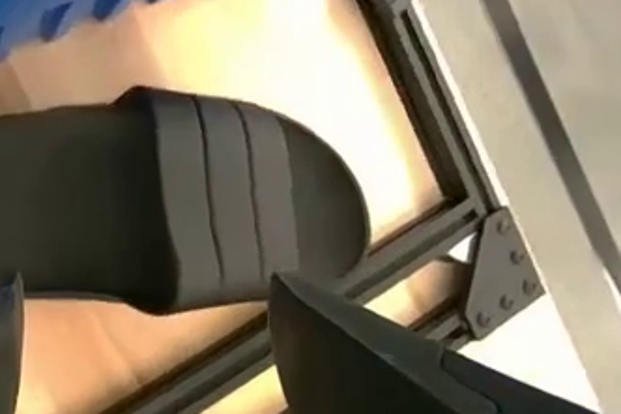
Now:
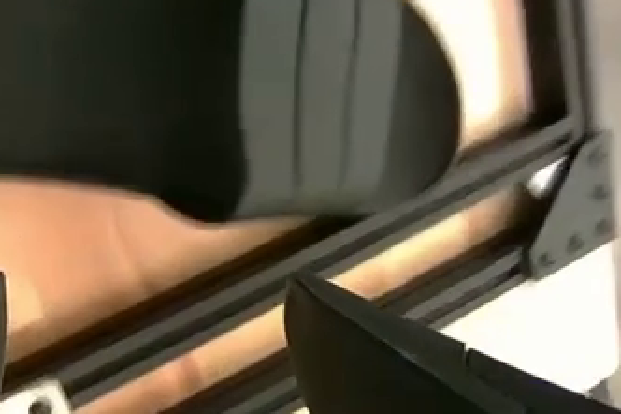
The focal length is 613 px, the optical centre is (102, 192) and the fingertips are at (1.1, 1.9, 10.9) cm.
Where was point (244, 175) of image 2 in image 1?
[177, 273]
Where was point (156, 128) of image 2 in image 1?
[114, 248]
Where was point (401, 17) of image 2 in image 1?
[285, 140]
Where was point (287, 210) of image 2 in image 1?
[220, 299]
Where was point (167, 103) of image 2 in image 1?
[119, 229]
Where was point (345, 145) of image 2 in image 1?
[259, 241]
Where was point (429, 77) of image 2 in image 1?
[327, 179]
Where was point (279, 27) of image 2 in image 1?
[188, 161]
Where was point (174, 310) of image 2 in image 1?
[162, 392]
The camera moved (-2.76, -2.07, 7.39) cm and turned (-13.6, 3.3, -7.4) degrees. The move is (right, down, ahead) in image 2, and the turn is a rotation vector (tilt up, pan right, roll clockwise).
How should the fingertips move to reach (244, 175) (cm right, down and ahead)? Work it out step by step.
In image 1: (177, 273)
Lens distortion: small
Corrected for the turn = (177, 273) rotated by (13.6, -3.3, 7.4) degrees = (139, 134)
Disparity in x = 139 - 244 = -105 px
Pixels from centre = 139 - 102 = 37 px
Depth = (focal length * move right - pixels from centre * move ahead) / disparity = (613 * (-2.76) - 37 * 7.39) / (-105) = (-1691.88 - 273.43) / (-105) = -1965.31 / (-105) = 18.7 cm
Right of the camera = (x - centre x) * depth / focal length = (244 - 102) * 18.7 / 613 = 4.3 cm
Down from the camera = (y - centre y) * depth / focal length = (175 - 192) * 18.7 / 613 = -0.5 cm
Offset = (right, down, depth) - fingertips = (4.3, -0.5, 18.7) - (1.1, 1.9, 10.9) = (3.2, -2.4, 7.8) cm
Would the fingertips close on that exact spot? no
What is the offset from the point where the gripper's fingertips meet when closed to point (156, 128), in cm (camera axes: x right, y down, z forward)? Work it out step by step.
In image 1: (114, 248)
Lens distortion: small
Corrected for the turn = (114, 248) rotated by (13.6, -3.3, 7.4) degrees = (81, 101)
Disparity in x = 81 - 156 = -75 px
Pixels from centre = 81 - 102 = -21 px
Depth = (focal length * move right - pixels from centre * move ahead) / disparity = (613 * (-2.76) - (-21) * 7.39) / (-75) = (-1691.88 - (-155.19)) / (-75) = -1536.69 / (-75) = 20.5 cm
Right of the camera = (x - centre x) * depth / focal length = (156 - 102) * 20.5 / 613 = 1.8 cm
Down from the camera = (y - centre y) * depth / focal length = (128 - 192) * 20.5 / 613 = -2.1 cm
Offset = (right, down, depth) - fingertips = (1.8, -2.1, 20.5) - (1.1, 1.9, 10.9) = (0.7, -4.0, 9.6) cm
Would the fingertips close on that exact spot? no
